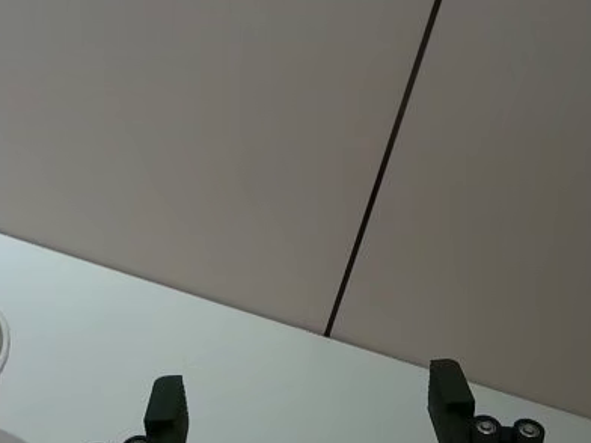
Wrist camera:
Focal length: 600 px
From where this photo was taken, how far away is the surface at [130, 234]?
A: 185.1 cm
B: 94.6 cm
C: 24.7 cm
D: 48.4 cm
D
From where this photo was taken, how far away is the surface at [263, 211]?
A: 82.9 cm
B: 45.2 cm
B
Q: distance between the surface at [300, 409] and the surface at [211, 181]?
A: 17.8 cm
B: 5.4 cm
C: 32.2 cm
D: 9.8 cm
A
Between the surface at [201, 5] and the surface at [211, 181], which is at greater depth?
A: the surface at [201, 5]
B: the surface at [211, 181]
B
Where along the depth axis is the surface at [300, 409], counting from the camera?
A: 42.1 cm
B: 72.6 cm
A
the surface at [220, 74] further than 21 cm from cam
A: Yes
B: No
A
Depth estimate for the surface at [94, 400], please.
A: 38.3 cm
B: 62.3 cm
A
